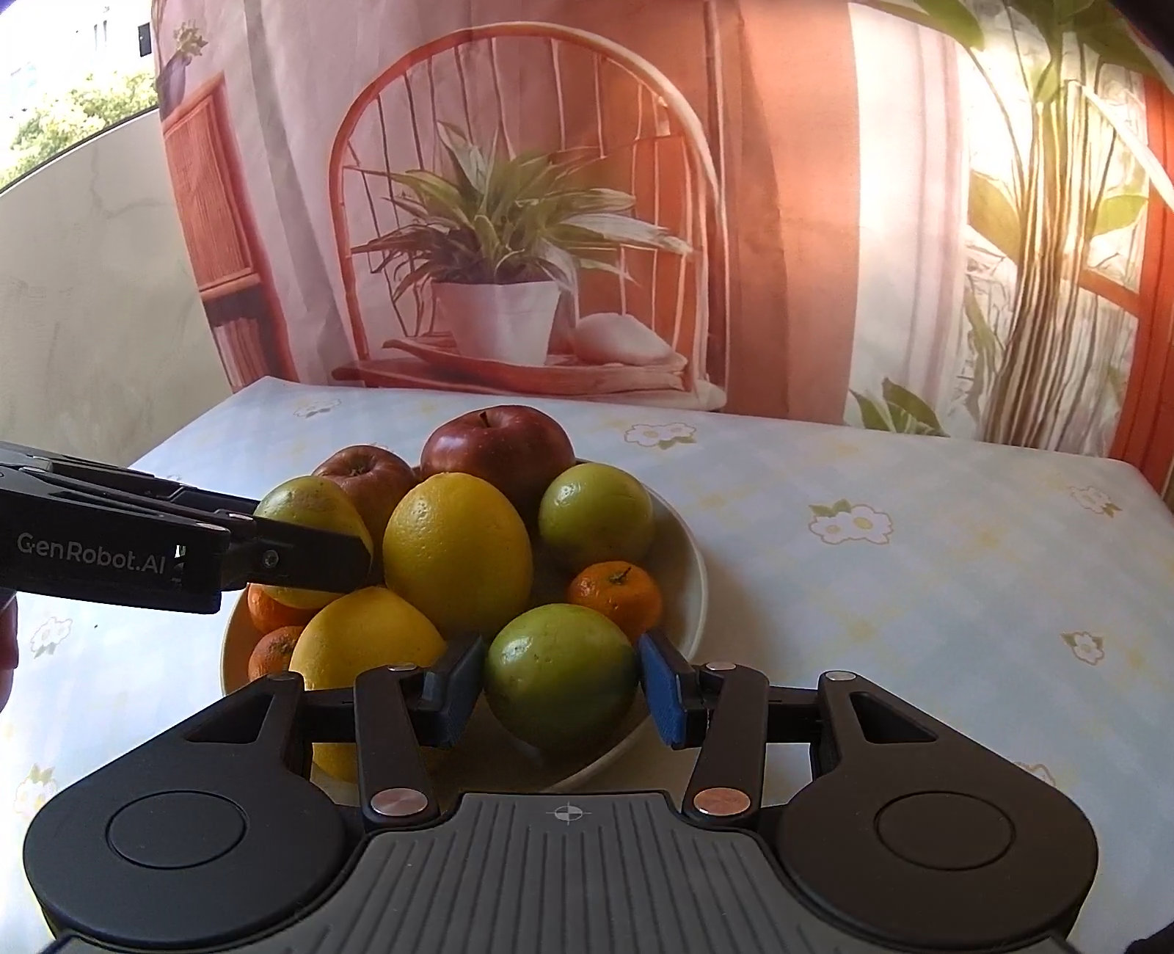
### Set the gripper width for the green fruit near [560, 671]: how wide is it? Report lengths in centimeters. Round it. Leave out the unit.
4

### Depth-wise, which is further back, the green fruit near [560, 671] or the bowl?
bowl

